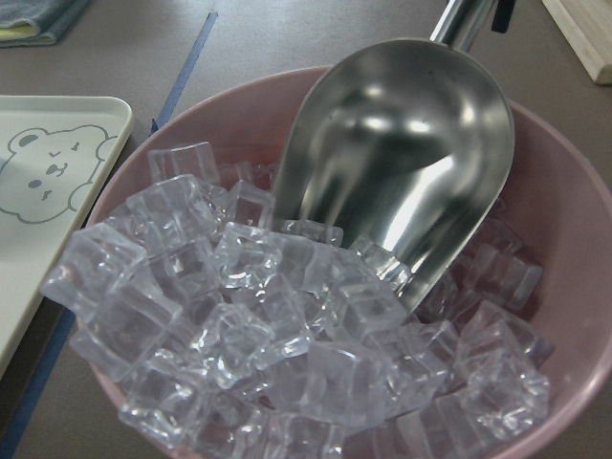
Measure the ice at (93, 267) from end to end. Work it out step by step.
Actual span ~ 3.4 cm
Edges: (67, 307), (117, 232)
Span in the image = sqrt((117 - 67)**2 + (307 - 232)**2) = 90 px
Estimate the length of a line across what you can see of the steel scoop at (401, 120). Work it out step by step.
Actual span ~ 9.5 cm
Edges: (328, 71), (500, 188)
Span in the image = sqrt((500 - 328)**2 + (188 - 71)**2) = 208 px
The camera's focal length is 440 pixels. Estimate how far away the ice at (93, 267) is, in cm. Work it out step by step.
Depth = focal length * actual span / span in the image = 440 * 3.4 / 90 = 16.6 cm
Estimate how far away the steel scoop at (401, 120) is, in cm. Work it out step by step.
Depth = focal length * actual span / span in the image = 440 * 9.5 / 208 = 20.1 cm
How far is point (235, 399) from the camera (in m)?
0.149
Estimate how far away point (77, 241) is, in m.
0.164
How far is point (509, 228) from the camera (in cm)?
21.6
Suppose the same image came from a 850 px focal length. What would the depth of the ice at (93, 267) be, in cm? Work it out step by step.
Depth = focal length * actual span / span in the image = 850 * 3.4 / 90 = 32.1 cm
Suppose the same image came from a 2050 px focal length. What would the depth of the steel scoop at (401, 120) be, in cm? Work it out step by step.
Depth = focal length * actual span / span in the image = 2050 * 9.5 / 208 = 93.6 cm
